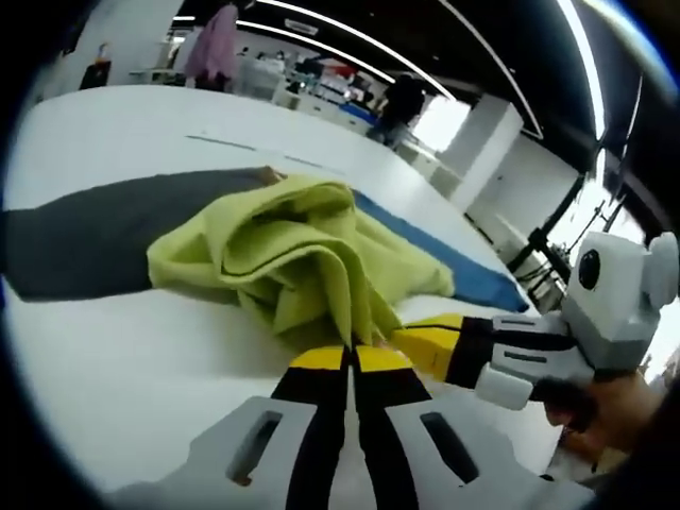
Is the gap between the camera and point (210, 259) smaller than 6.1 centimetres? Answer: No
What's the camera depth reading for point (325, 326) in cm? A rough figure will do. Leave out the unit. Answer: 14
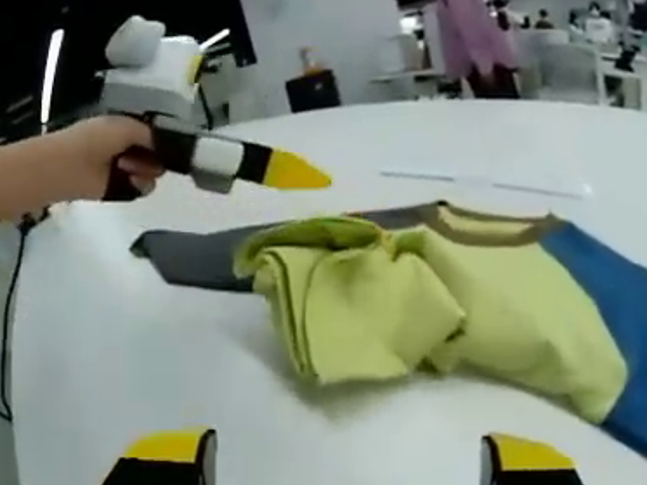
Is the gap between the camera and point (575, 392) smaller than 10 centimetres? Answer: No
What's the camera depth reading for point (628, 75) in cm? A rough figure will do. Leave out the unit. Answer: 133
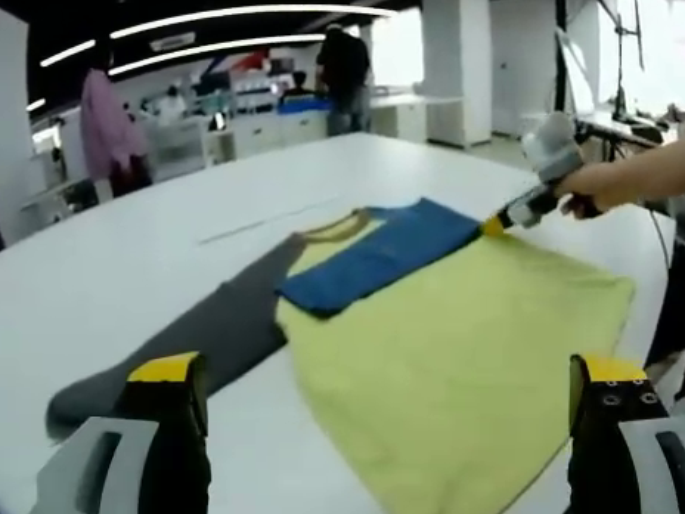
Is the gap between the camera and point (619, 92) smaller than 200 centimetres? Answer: Yes
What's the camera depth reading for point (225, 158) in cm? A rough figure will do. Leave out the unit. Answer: 225
